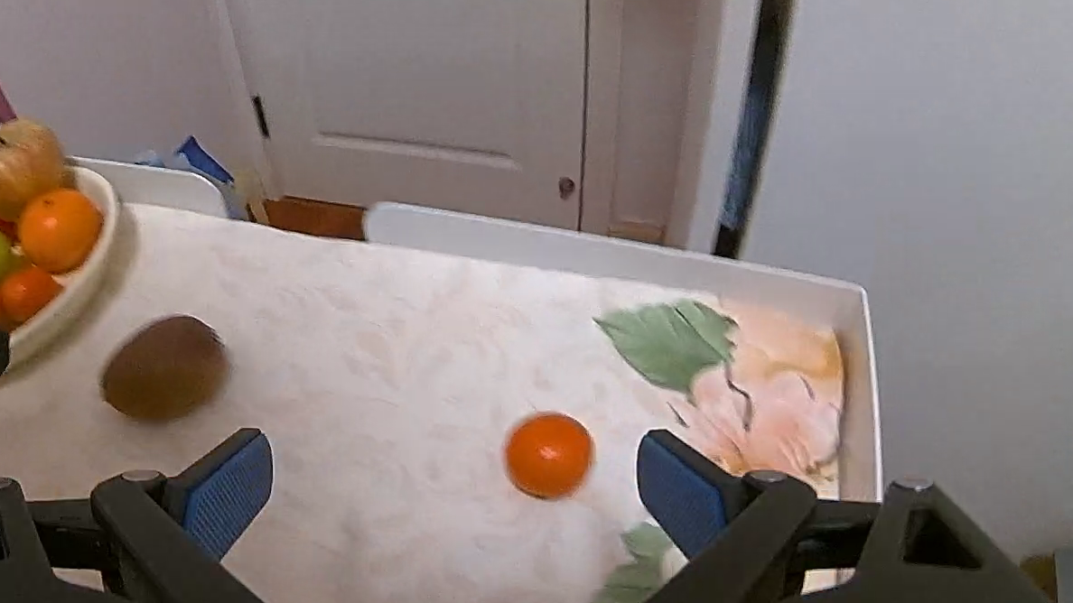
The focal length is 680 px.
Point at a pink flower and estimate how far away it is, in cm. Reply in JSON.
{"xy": [775, 423], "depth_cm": 28.4}
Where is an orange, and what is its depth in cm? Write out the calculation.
Position in the image: (549, 448)
Endpoints: (506, 455), (592, 455)
Apparent size = 592 - 506 = 86 px
Real size: about 3.5 cm
Depth = focal length * real size / apparent size = 680 * 3.5 / 86 = 27.7 cm
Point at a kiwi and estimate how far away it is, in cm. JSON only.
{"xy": [172, 366], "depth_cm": 30.3}
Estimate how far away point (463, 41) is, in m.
1.225
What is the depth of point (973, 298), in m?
0.346
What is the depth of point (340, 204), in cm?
165.2
